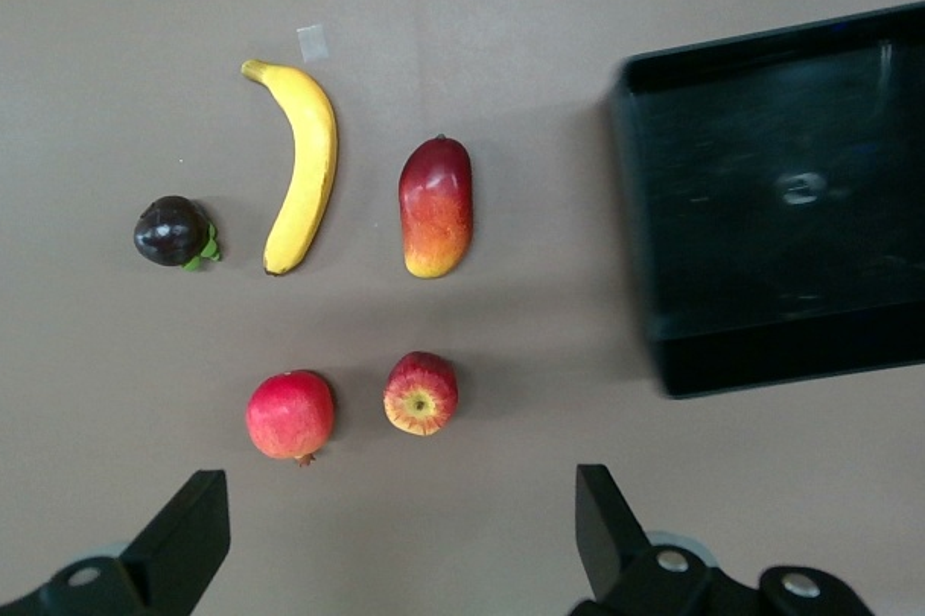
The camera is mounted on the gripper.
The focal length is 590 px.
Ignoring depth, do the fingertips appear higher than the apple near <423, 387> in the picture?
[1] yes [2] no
2
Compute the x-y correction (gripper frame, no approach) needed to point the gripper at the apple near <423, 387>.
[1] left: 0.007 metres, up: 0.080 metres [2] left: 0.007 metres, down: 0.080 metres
2
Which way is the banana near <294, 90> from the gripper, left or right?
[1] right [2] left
2
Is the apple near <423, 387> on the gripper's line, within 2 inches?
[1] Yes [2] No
2
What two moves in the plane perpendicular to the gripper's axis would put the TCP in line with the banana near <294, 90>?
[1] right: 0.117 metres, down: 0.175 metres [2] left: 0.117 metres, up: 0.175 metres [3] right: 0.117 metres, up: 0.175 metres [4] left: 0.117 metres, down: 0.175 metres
2
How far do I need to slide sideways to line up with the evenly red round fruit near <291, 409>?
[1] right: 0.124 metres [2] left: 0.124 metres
2
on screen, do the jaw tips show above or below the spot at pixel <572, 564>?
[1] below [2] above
2
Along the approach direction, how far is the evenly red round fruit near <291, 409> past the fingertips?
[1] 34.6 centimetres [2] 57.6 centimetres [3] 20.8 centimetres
1
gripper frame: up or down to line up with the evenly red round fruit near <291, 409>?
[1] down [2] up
1
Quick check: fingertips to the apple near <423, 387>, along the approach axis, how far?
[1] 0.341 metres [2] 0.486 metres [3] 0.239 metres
1
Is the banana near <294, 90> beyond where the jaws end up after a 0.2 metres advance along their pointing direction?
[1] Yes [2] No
1
